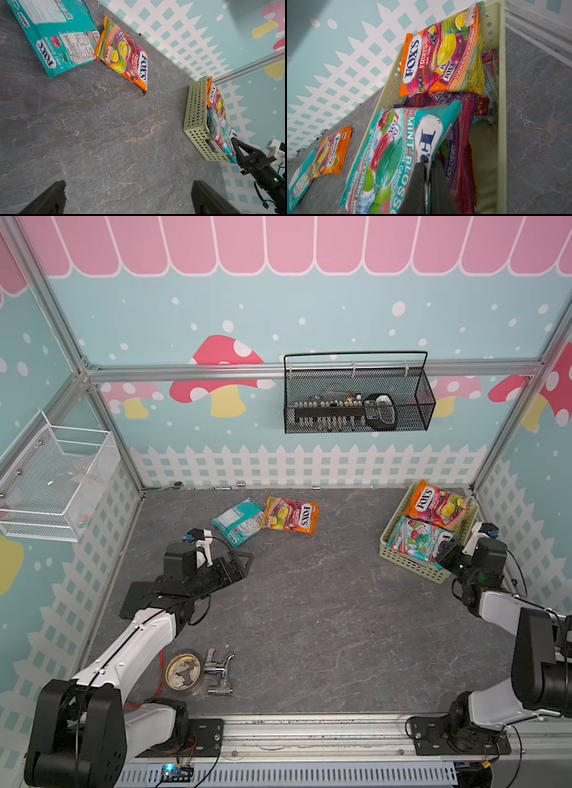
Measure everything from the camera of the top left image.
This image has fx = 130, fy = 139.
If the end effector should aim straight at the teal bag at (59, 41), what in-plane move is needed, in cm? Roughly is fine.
Left by 11 cm, then up by 9 cm.
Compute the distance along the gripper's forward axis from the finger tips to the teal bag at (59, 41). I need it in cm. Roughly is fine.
19 cm.
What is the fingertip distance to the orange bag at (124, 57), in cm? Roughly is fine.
30 cm.
